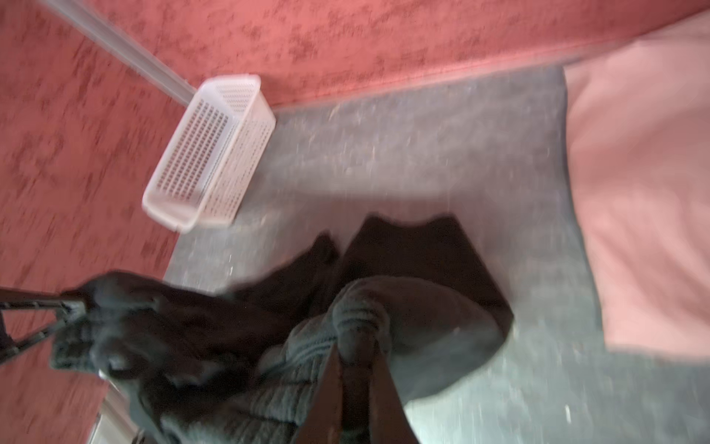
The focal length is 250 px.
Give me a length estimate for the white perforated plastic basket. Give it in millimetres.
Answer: approximately 357 millimeters
